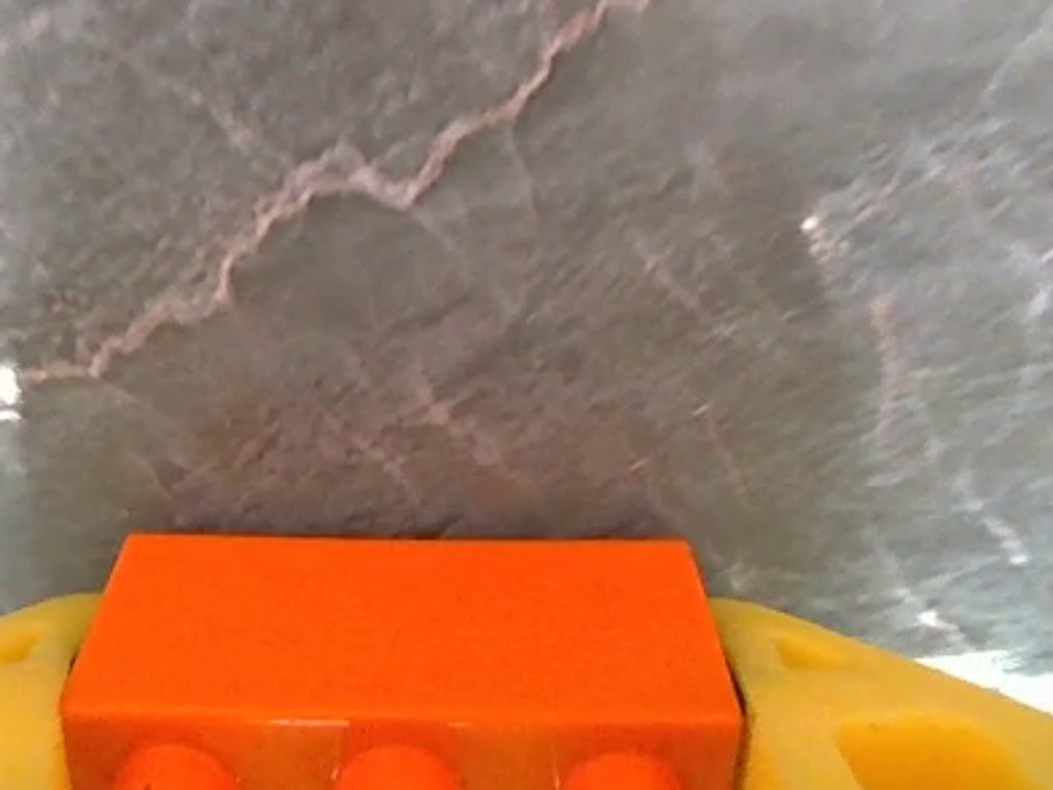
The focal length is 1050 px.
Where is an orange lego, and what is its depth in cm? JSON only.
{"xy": [315, 726], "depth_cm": 7.0}
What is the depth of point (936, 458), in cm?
8.8
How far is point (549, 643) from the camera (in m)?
0.076
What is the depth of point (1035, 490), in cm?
8.9
